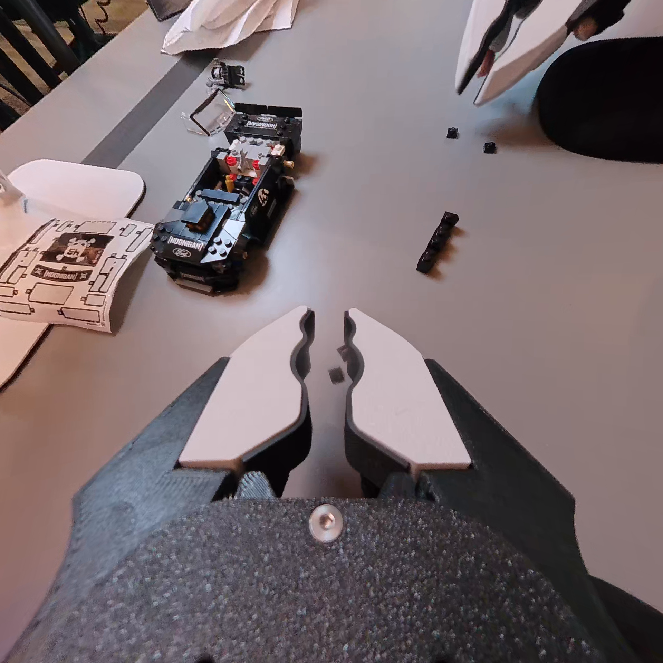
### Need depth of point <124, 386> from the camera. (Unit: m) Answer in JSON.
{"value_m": 0.189}

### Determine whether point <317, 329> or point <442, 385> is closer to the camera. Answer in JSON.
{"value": "point <442, 385>"}

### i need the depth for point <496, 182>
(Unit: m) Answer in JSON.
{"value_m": 0.218}

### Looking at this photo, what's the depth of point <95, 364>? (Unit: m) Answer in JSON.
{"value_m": 0.198}

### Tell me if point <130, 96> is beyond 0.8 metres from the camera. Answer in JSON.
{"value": false}

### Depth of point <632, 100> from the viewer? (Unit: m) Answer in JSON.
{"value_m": 0.206}

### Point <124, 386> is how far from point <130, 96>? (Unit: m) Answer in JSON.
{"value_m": 0.362}

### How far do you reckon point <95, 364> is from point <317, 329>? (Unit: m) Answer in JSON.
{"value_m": 0.160}

